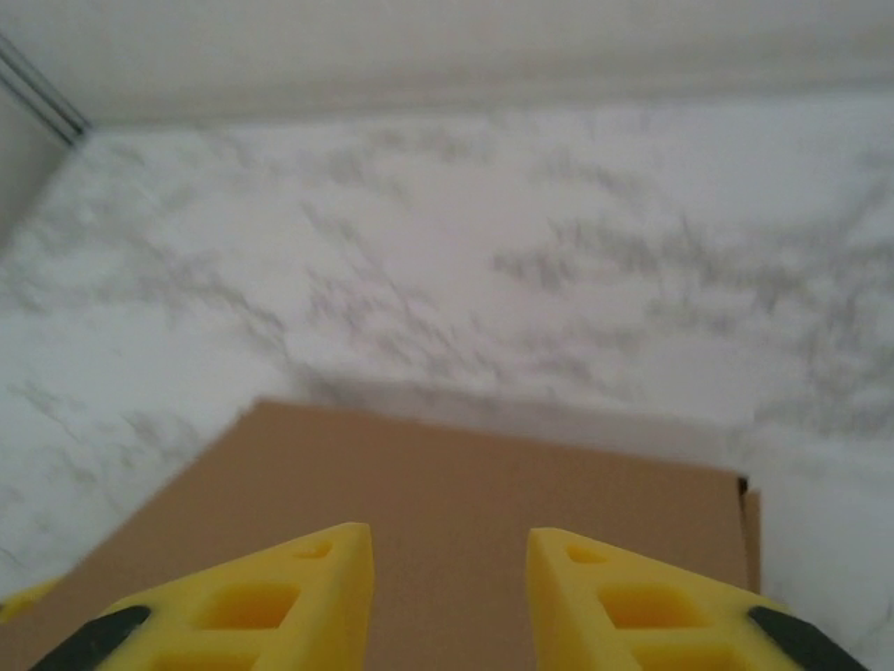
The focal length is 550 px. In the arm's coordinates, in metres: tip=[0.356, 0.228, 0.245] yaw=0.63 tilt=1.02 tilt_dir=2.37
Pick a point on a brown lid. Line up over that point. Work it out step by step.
Brown lid: at (461, 475)
Where the gripper would land: (569, 642)
Offset right in the image ≈ -0.043 m
Offset up in the image ≈ 0.076 m
Image right, in the arm's axes = (cos(yaw), sin(yaw)) = (cos(0.63), sin(0.63)) = (0.808, 0.589)
Image up, in the arm's axes = (-sin(yaw), cos(yaw)) = (-0.589, 0.808)
Move = offset right * image right + offset up * image up = -0.043 * (0.808, 0.589) + 0.076 * (-0.589, 0.808) = (-0.080, 0.036) m
Goal = tip + move = (0.356, 0.228) + (-0.080, 0.036) = (0.276, 0.264) m
Distance to move = sqrt((-0.080)^2 + 0.036^2) = 0.088 m
Lined up already (within 0.02 m)? 0.088 >= 0.02, so no
